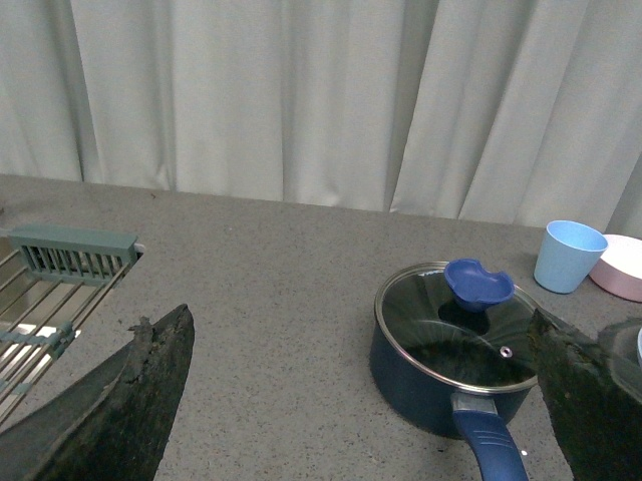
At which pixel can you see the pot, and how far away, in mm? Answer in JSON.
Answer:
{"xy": [426, 385], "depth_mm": 334}

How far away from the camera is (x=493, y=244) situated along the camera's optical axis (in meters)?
0.665

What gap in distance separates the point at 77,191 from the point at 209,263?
0.353 metres

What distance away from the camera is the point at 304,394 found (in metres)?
0.398

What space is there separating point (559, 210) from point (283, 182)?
0.492 meters

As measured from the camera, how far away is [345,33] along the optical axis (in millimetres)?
577

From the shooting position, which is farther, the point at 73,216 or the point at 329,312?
the point at 73,216

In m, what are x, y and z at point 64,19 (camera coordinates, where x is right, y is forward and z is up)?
(-0.400, 0.621, 0.357)

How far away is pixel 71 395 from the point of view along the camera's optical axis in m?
0.067

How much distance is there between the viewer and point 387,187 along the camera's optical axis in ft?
2.326

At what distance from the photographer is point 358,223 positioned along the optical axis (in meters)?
0.692

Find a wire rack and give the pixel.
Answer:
(50, 291)

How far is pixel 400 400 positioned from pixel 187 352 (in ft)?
1.047

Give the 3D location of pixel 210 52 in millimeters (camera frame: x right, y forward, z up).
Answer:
(-169, 608, 298)

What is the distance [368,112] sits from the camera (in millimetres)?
627

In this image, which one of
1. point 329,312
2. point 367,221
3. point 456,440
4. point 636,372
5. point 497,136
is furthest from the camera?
point 367,221

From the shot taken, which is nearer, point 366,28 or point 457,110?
point 366,28

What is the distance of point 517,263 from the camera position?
0.626 m

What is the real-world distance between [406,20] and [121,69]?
44.5 centimetres
